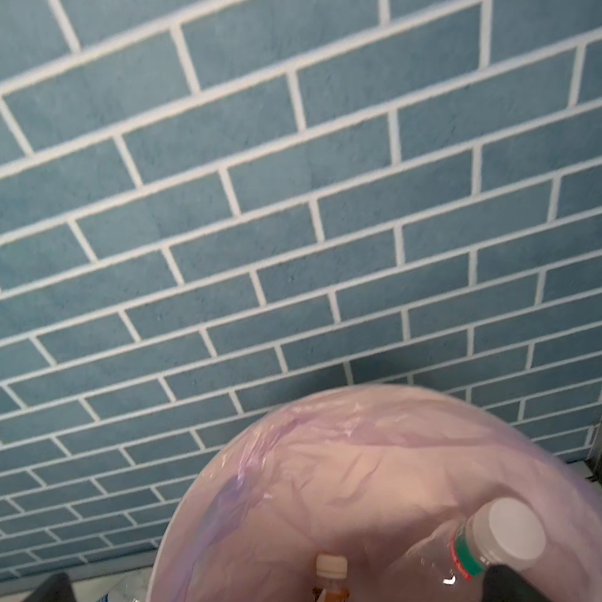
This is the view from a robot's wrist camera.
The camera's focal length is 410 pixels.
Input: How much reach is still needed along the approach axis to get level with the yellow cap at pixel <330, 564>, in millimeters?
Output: 232
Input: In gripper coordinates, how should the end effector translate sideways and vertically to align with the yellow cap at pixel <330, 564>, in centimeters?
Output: right: 6.3, then down: 29.1
